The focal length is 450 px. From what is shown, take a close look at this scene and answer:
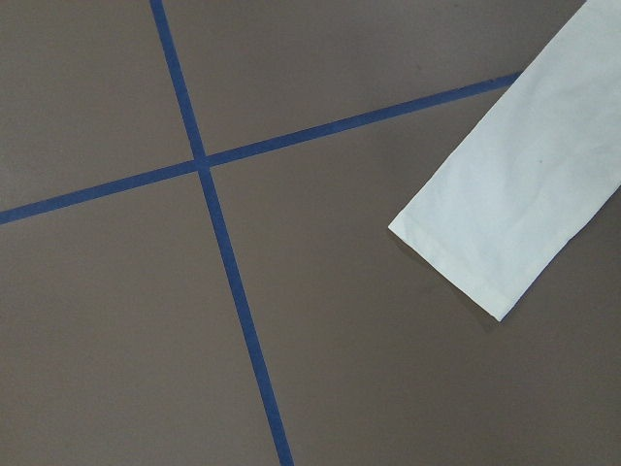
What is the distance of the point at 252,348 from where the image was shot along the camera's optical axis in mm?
359

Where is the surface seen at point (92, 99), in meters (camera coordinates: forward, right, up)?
(0.374, -0.181, 0.113)

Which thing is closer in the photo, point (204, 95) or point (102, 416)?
point (102, 416)

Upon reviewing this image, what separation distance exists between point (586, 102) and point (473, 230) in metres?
0.15

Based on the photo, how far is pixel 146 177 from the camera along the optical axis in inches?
14.56

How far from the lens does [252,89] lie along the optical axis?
0.38 meters

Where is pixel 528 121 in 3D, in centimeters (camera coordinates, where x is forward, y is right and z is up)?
(38.9, 18.7, 9.8)

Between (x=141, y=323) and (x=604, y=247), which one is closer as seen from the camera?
(x=141, y=323)

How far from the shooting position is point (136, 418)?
0.35 meters

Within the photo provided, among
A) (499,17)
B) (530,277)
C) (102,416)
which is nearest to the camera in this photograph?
(102,416)

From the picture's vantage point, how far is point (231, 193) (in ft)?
1.22

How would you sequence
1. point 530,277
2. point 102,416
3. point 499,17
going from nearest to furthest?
point 102,416, point 530,277, point 499,17

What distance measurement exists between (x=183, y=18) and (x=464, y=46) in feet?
0.81

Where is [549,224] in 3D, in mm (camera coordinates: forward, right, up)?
(378, 200, 9)

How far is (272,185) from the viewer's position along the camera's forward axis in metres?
0.38

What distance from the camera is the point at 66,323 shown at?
35.3cm

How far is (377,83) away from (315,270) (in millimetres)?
170

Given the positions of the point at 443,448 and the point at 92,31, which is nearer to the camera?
the point at 443,448

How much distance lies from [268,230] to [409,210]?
0.389 ft

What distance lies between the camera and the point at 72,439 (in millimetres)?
344

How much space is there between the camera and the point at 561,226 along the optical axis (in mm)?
378

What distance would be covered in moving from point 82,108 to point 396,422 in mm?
361

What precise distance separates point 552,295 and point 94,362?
0.38 m
